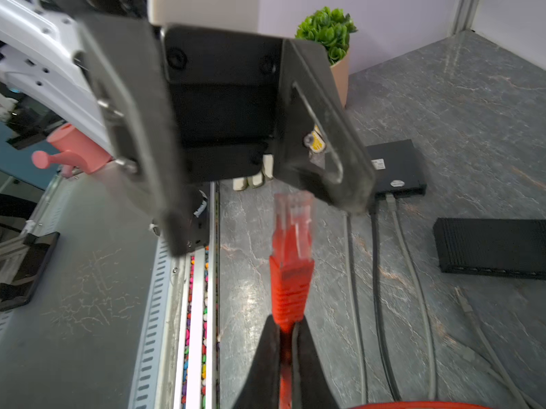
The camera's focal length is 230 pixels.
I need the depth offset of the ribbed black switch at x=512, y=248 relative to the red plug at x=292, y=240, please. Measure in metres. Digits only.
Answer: 0.200
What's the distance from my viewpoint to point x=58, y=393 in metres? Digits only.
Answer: 0.393
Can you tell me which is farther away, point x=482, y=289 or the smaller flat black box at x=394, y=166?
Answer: smaller flat black box at x=394, y=166
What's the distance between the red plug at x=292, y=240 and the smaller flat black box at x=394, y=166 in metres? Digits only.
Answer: 0.382
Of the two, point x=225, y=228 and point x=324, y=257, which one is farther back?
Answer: point x=225, y=228
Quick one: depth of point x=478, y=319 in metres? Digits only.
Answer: 0.270
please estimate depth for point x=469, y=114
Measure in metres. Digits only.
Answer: 0.424
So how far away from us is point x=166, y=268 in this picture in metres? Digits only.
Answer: 0.458
